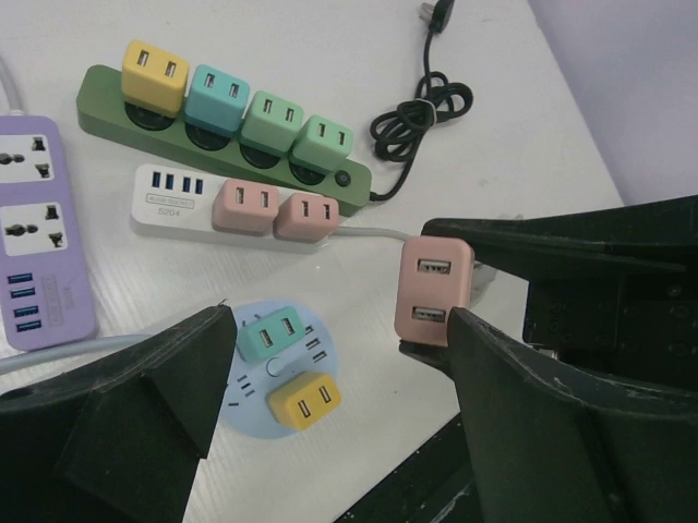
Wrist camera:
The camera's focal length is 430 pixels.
[request] Turn the picture upside down. Is the brownish-pink USB plug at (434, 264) now to the right or left of the purple power strip?
[reply] left
[request] Suppose a detector swapped the horizontal pixel positions of the teal adapter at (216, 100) and the brownish-pink USB plug, with x growing rightward. Would the x-value it gives the brownish-pink USB plug be too large or too small?
[reply] too small
[request] If we want the purple power strip and the teal adapter less likely to touch, which way should the purple power strip be nudged sideways in the picture, left or right?
[reply] left
[request] Does reaching the brownish-pink USB plug with the camera take a longer move than reaching the twin pink charger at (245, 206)?
[reply] no
[request] Which of the brownish-pink USB plug or the purple power strip would a ball rolled straight from the camera at constant speed hit first, if aimed at each in turn?
[reply] the brownish-pink USB plug
